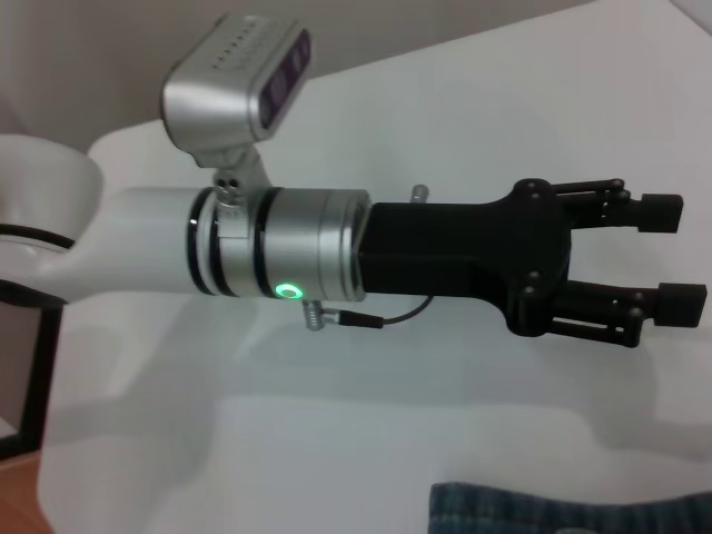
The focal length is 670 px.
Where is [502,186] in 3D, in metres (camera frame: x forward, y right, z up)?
(0.521, 0.107, 0.064)

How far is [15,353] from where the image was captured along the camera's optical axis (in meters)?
1.39

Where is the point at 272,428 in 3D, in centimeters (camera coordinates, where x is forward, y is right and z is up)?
(41.4, -5.6, -9.8)

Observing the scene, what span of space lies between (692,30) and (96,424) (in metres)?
0.59

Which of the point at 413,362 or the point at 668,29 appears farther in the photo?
the point at 668,29

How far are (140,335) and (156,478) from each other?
117 millimetres

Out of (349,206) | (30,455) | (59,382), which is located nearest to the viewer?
(349,206)

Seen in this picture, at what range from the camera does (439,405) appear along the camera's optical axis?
40.3 cm

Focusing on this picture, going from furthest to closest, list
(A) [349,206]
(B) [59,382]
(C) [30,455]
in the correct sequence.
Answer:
(C) [30,455], (B) [59,382], (A) [349,206]

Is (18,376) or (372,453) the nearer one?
(372,453)

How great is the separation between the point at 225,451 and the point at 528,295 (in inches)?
8.54

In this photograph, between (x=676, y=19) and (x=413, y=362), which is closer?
(x=413, y=362)

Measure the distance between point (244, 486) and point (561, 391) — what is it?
192 millimetres

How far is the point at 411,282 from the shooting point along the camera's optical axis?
334 mm

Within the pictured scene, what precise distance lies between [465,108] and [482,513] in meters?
0.37

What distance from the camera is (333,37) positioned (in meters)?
1.03

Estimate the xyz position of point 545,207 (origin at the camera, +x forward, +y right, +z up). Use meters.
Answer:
(0.328, 0.088, 0.030)

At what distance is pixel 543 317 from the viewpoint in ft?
1.00

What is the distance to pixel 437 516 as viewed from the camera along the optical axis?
33.1 centimetres

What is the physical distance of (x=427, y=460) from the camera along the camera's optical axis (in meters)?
0.38

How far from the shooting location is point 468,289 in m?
0.33

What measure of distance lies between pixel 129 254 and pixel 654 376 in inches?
11.87

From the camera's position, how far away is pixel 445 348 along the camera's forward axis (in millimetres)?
429
